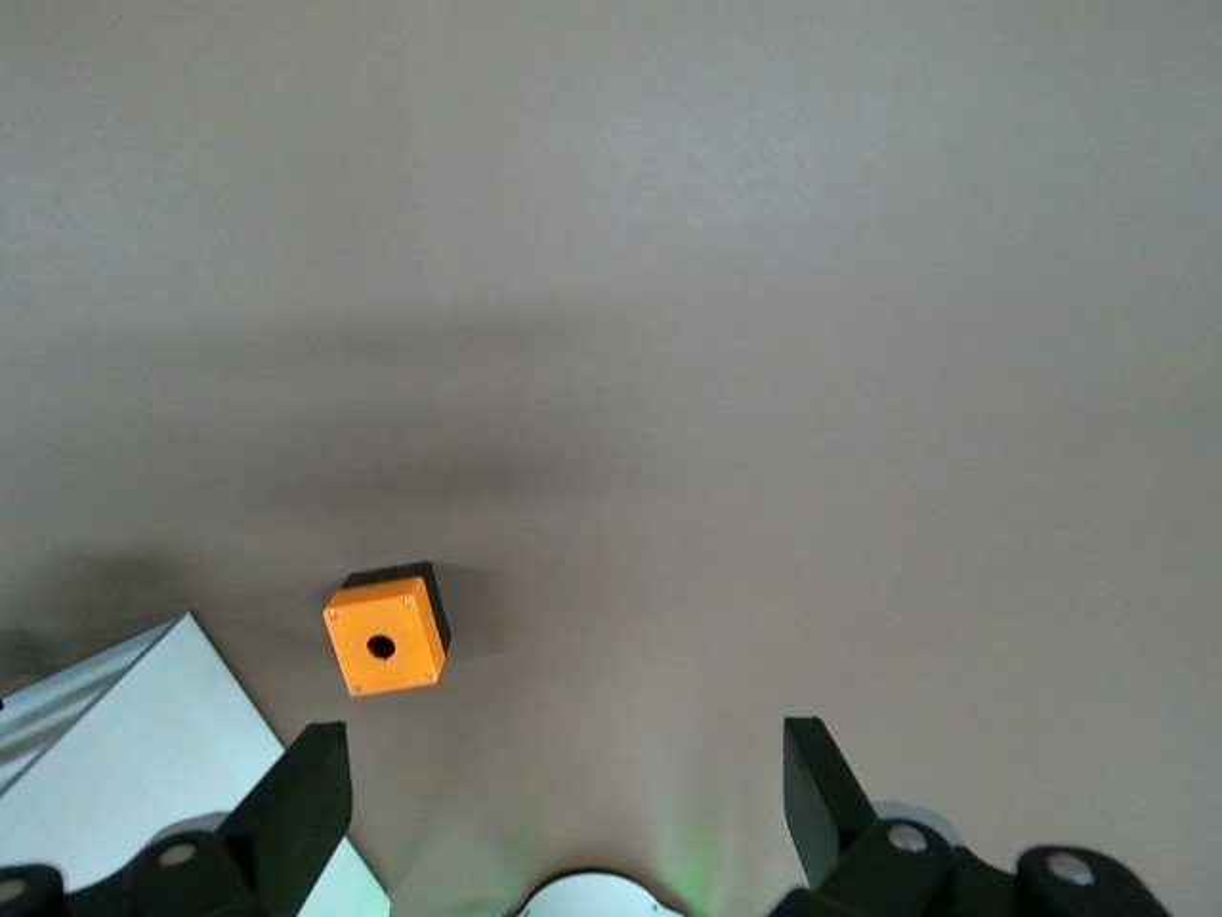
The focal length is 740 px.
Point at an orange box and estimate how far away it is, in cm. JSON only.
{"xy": [388, 629], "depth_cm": 56.2}
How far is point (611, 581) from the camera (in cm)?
62.5
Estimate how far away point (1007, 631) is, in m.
0.649
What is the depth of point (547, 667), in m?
0.648
